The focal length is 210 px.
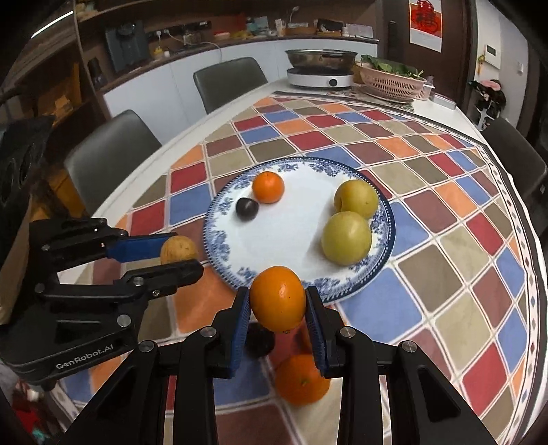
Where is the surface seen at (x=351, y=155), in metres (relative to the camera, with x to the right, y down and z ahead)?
(0.123, -0.133, 0.316)

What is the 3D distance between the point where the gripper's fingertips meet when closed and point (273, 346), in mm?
53

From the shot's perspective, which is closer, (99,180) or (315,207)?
(315,207)

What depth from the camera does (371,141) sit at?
34.3 centimetres

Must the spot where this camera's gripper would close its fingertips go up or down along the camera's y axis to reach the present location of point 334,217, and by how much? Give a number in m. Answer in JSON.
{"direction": "up", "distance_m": 0.053}

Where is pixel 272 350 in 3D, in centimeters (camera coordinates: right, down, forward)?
(-0.4, 9.7, 16.1)

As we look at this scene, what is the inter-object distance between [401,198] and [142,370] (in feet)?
1.009

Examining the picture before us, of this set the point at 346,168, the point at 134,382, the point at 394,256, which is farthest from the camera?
the point at 346,168

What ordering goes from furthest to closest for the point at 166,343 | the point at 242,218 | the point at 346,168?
the point at 346,168 > the point at 242,218 > the point at 166,343

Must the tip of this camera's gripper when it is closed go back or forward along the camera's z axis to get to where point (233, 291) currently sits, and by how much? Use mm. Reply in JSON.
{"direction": "forward", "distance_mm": 69}

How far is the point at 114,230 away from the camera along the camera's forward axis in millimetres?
122

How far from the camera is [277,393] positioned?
5.39 inches

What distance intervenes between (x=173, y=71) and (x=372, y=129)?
3.335 ft

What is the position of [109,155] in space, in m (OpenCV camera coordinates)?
(-0.623, -0.299, 0.558)

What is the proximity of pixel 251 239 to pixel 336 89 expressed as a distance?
0.659 meters

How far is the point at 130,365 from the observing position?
51mm

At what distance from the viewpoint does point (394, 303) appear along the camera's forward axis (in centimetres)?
17.0

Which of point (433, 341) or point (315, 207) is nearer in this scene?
point (433, 341)

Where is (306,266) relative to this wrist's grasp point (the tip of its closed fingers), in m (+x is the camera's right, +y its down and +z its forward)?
(0.027, -0.006, 0.073)

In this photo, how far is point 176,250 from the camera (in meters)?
0.130

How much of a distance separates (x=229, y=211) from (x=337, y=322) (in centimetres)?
19.9

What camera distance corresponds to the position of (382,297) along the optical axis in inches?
6.94

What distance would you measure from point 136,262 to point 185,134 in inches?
14.92

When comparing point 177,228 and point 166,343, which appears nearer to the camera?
point 166,343

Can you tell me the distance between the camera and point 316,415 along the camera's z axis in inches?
4.77

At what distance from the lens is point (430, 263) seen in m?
0.188

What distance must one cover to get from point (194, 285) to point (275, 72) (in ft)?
6.248
